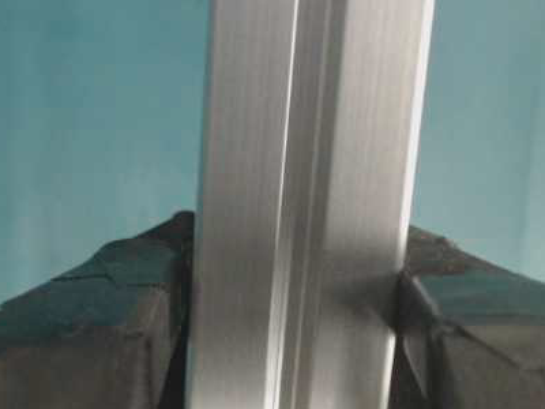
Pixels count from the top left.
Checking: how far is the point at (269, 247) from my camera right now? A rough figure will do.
approximately 5 inches

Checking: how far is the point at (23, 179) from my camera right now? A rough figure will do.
approximately 15 inches

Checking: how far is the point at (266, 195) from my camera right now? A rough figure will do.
approximately 4 inches

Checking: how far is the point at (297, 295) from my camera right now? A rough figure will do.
approximately 5 inches

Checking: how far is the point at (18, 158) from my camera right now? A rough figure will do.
approximately 15 inches

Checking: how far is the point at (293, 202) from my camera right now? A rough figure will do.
approximately 5 inches

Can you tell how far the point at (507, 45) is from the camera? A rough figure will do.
approximately 18 inches

